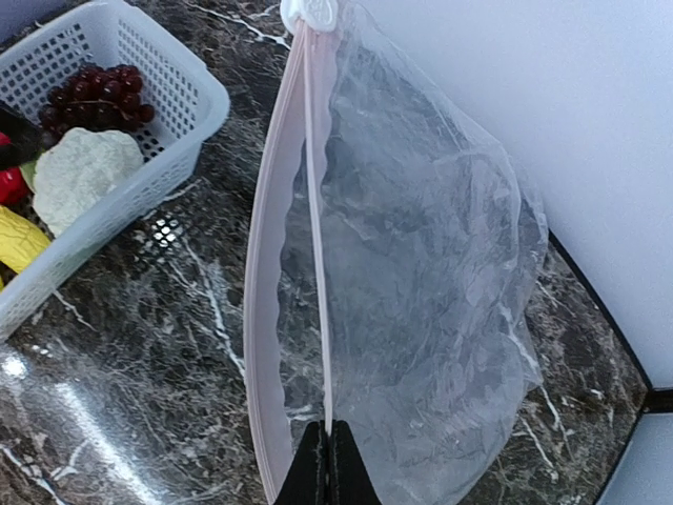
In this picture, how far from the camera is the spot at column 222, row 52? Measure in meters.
0.405 m
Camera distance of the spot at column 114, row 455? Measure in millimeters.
245 mm
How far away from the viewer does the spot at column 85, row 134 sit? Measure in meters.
0.260 m
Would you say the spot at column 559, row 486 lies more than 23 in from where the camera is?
no
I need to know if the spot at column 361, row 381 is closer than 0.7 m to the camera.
yes
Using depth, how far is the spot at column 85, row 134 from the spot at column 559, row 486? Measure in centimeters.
62.8 cm
